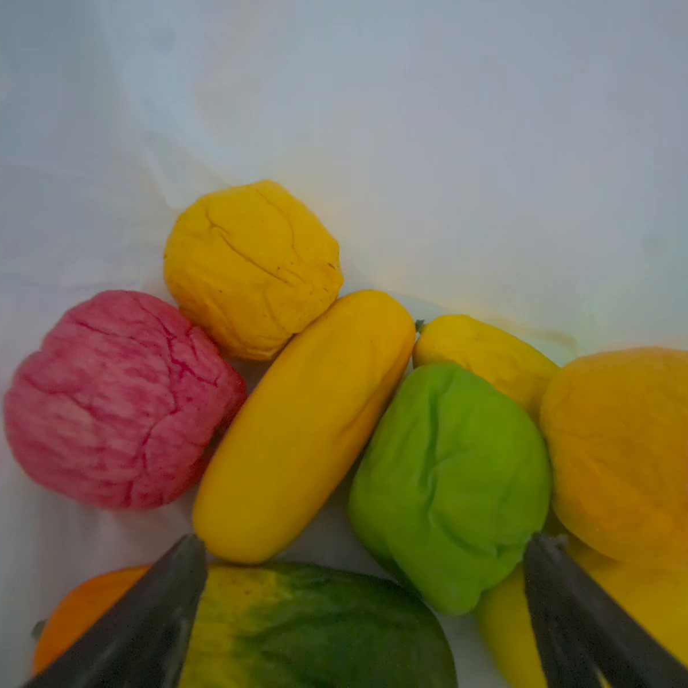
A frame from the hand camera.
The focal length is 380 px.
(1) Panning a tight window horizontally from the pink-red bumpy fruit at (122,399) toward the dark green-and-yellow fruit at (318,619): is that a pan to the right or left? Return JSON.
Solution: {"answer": "right"}
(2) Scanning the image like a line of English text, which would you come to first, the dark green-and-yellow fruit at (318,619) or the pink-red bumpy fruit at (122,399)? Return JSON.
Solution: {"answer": "the pink-red bumpy fruit"}
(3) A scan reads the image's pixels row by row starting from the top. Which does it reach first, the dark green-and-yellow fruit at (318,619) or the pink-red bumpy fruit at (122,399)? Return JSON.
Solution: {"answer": "the pink-red bumpy fruit"}
